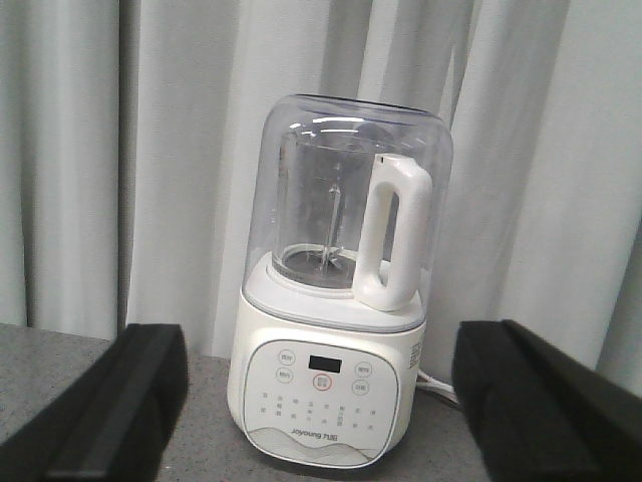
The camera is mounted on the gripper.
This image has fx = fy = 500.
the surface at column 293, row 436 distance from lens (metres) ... 0.49
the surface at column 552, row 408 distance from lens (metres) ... 0.08
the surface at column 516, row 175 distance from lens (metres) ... 0.62
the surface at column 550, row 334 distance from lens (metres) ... 0.66
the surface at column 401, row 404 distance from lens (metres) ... 0.48
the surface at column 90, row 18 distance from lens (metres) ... 0.58
